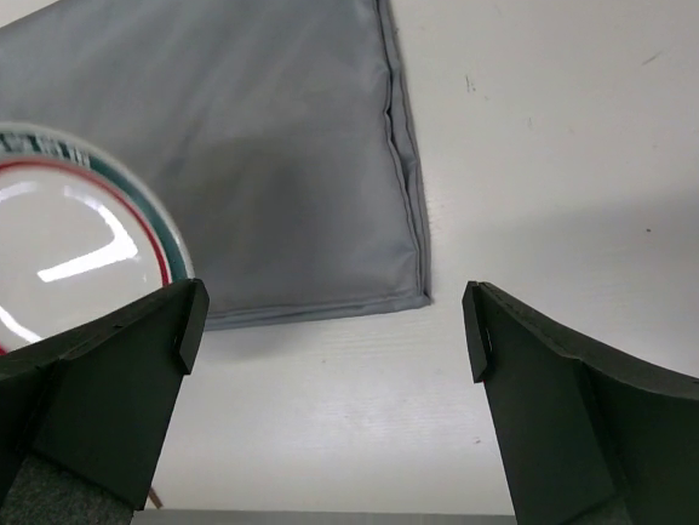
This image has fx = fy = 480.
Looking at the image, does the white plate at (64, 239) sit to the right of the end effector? Nope.
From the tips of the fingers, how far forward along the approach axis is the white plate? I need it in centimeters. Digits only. 11.5
